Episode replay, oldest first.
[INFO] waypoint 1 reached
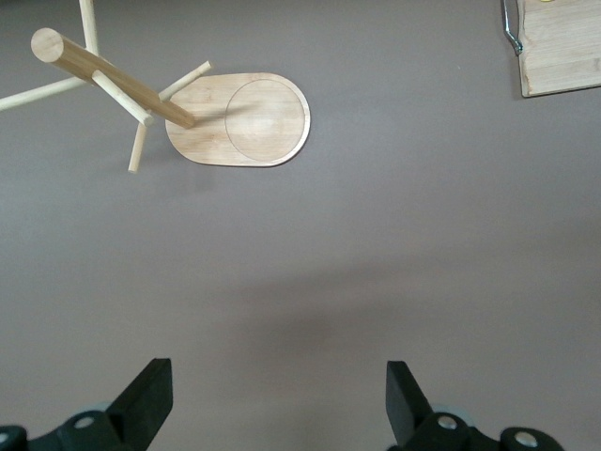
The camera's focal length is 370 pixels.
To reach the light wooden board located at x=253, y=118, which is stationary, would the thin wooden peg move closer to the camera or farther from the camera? farther
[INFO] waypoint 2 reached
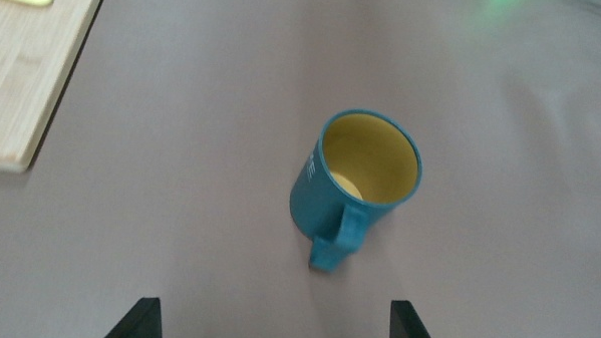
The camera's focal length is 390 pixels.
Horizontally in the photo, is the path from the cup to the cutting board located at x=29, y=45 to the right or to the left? left
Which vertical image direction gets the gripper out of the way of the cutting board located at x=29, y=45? down
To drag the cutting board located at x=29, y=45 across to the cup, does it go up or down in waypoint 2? down
